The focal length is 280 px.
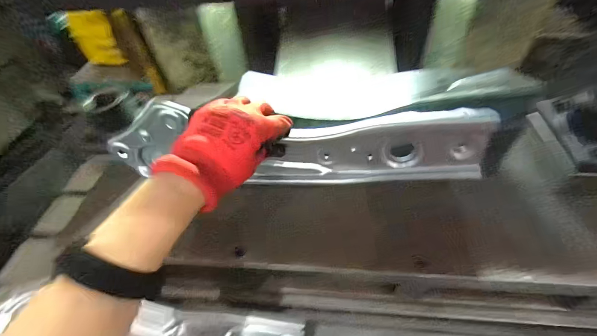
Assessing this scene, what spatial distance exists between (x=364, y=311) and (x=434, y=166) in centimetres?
27.3

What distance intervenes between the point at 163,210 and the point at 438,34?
94.5 centimetres

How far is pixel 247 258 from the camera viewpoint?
40.8cm

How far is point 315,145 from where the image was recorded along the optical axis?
1.076 ft

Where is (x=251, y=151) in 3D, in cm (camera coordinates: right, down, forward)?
(-4.3, -1.5, 25.8)

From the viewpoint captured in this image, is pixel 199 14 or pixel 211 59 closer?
pixel 199 14

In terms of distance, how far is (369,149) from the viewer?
317 millimetres

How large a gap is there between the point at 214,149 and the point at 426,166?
225mm

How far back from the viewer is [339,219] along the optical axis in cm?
42.6

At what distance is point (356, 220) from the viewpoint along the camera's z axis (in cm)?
41.9

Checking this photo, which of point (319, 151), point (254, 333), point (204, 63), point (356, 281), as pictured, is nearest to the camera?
point (319, 151)

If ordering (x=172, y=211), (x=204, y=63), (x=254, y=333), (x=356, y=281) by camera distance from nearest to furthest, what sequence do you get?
(x=172, y=211) < (x=254, y=333) < (x=356, y=281) < (x=204, y=63)

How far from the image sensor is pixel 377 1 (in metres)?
1.015

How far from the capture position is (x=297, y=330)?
1.218 ft

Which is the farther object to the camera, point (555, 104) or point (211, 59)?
point (211, 59)

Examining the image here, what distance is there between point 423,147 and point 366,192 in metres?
0.133

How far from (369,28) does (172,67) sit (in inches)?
28.23

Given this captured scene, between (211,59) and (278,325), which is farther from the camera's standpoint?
(211,59)

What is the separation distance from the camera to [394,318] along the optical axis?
0.442 m

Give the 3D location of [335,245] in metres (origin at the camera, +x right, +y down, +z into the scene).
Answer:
(0.056, 0.115, 0.421)

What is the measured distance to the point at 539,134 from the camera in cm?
44.7

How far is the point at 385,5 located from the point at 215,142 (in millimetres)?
1027

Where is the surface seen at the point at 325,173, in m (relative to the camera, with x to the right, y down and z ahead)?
(0.033, 0.007, 0.340)
